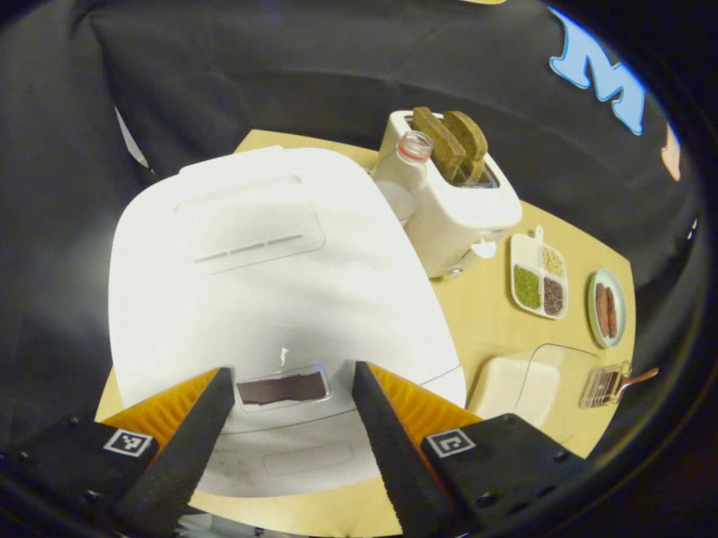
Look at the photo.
The Euclidean distance from the white rice cooker at (267,289) to the spot at pixel (427,342) measures 9.7 cm.
Between the white rice cooker at (267,289) and the spot at pixel (153,108), the one lying at greater depth is the spot at pixel (153,108).
Between the spot at pixel (149,133) and the spot at pixel (325,395), the one that comes first in depth is the spot at pixel (325,395).
